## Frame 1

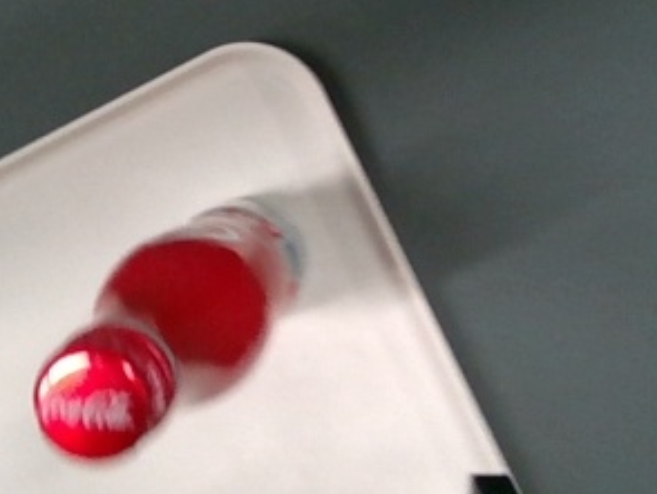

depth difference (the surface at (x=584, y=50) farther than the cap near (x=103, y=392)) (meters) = 0.154
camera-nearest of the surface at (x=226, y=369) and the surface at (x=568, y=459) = surface at (x=226, y=369)
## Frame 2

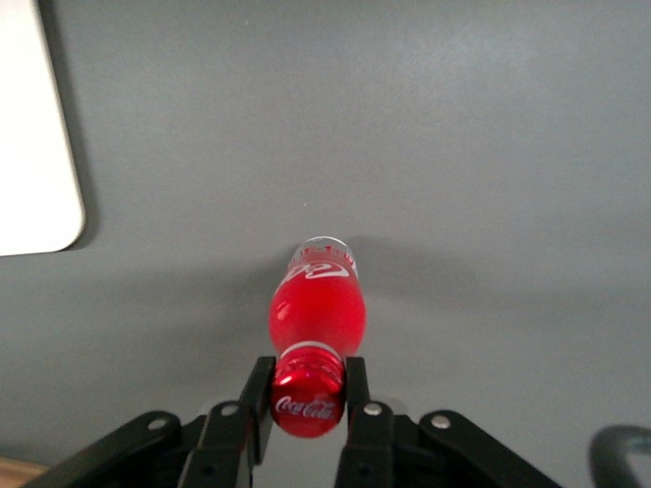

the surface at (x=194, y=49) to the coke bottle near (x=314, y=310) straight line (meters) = 0.254
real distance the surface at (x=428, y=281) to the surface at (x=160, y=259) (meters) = 0.243
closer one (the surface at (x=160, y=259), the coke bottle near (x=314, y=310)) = coke bottle near (x=314, y=310)
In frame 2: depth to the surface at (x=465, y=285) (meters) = 0.355
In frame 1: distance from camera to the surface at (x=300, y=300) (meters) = 0.357
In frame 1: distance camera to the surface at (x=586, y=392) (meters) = 0.359
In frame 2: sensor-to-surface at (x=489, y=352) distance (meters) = 0.368
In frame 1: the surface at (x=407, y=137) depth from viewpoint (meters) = 0.347
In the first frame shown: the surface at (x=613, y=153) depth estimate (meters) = 0.345
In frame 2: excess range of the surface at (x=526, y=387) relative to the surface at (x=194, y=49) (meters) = 0.061
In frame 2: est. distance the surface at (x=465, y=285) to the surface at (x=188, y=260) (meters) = 0.251
